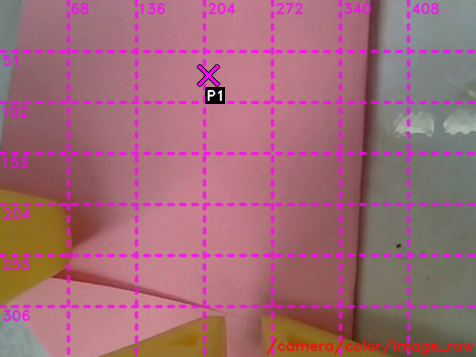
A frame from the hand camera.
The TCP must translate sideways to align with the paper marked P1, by 0.8 centimetres left.
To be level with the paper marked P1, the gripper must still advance 2.8 centimetres.
